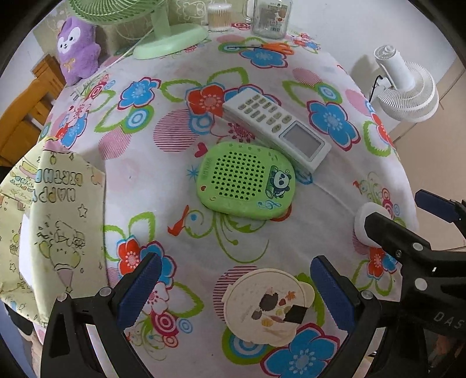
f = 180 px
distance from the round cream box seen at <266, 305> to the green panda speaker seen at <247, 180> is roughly 11.3 cm
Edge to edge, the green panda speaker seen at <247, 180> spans 9.3 cm.
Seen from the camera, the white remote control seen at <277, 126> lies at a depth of 16.5 cm.
